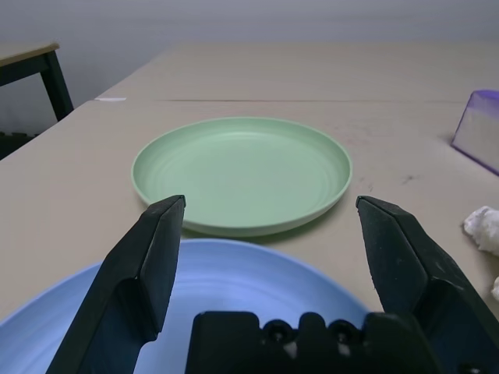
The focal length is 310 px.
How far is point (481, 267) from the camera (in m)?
0.195
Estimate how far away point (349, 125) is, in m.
0.399
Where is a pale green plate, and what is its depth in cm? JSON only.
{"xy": [253, 175], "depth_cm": 28.7}
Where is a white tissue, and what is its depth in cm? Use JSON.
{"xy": [482, 222], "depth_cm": 20.8}
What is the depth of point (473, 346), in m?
0.068
